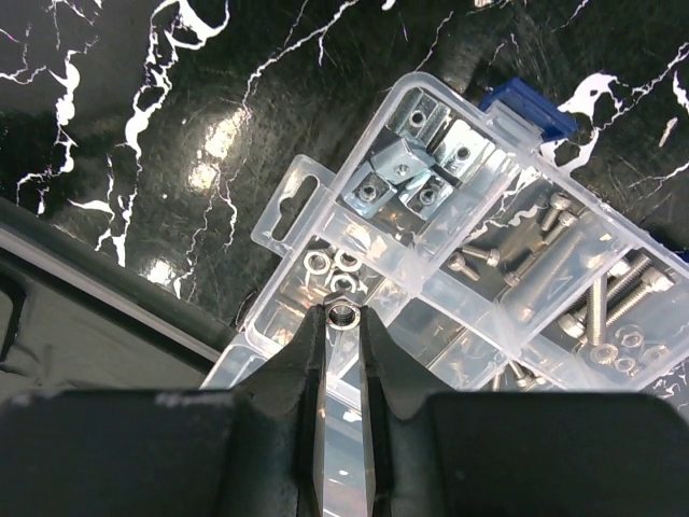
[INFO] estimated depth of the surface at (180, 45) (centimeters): 17.4
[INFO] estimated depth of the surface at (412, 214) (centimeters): 19.3
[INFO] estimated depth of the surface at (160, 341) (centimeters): 25.2
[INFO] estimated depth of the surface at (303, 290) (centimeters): 21.9
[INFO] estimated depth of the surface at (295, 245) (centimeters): 16.7
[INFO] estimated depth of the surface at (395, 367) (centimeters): 9.1
